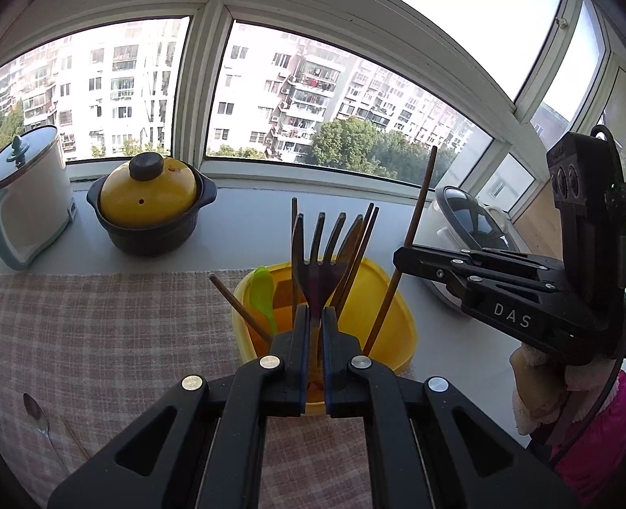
- Give me the range from the camera to the spot at [417, 80]. Spell it out.
- sixteen inches
- Give me the range from the camera to the spot at [351, 128]. Spell it out.
- twenty inches
- Give me the range from the camera to the spot at [486, 228]. Spell it out.
- sixteen inches
